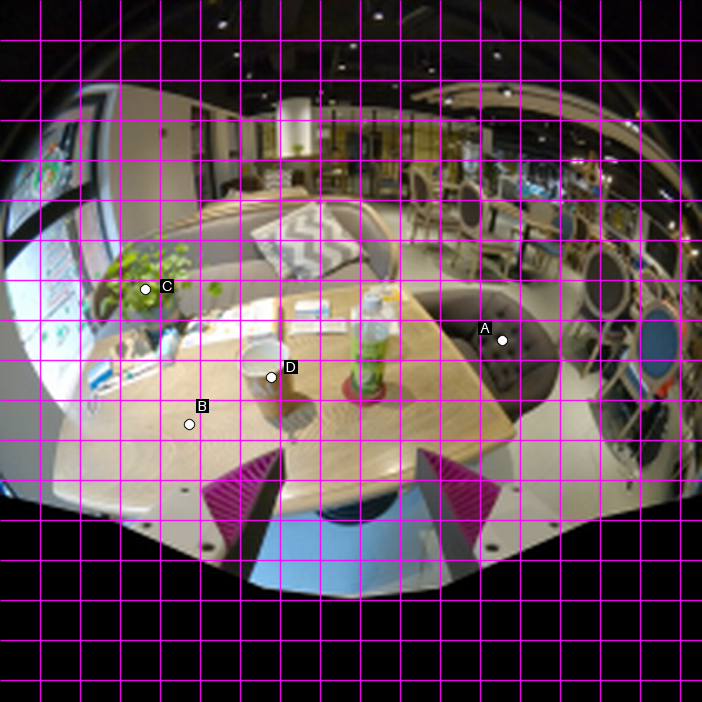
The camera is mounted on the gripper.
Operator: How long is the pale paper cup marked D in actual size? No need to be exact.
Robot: 6 inches.
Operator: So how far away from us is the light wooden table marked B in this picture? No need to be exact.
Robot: 19 inches.
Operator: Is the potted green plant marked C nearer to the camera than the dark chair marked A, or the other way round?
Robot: The potted green plant.
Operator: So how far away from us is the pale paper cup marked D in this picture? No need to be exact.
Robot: 16 inches.
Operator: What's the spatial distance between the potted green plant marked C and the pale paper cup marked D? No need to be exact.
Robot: 19 inches.
